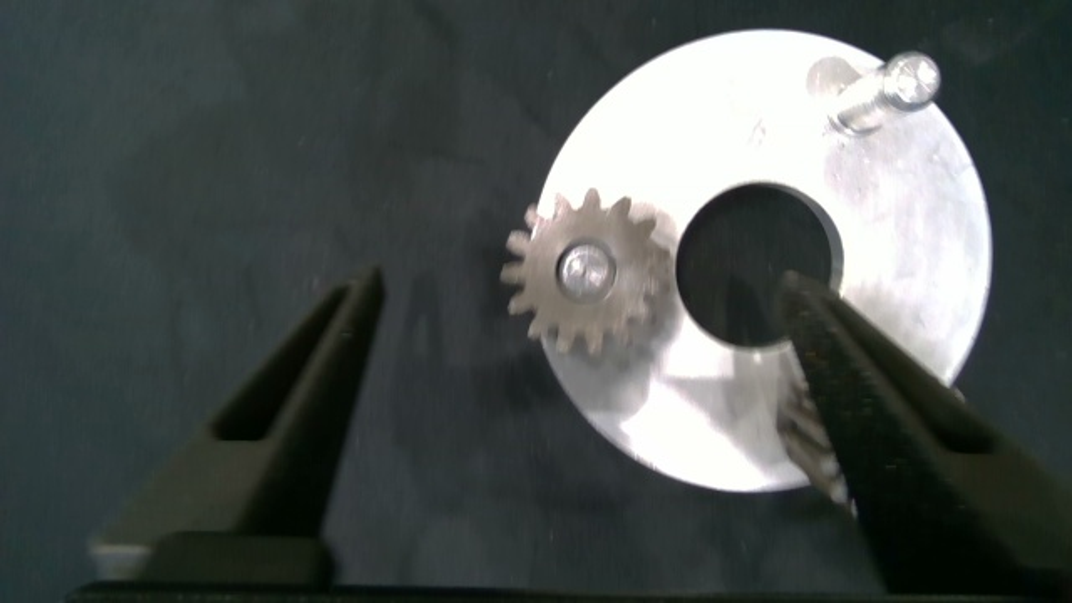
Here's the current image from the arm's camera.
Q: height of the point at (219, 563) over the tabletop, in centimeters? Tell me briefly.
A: It's 11.3 centimeters up.
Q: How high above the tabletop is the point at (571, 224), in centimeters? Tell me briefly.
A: Its height is 1.8 centimeters.
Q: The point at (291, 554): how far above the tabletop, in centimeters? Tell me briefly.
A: It's 11.1 centimeters up.
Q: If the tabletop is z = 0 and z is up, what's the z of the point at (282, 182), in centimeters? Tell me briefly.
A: Its height is 0.0 centimeters.
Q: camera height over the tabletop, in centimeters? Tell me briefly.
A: It's 16.9 centimeters up.
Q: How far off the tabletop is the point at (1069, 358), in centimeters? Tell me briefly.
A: Its height is 0.0 centimeters.
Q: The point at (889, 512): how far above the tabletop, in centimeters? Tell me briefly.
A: Its height is 8.7 centimeters.
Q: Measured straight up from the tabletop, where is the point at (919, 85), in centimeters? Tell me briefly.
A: Its height is 3.4 centimeters.
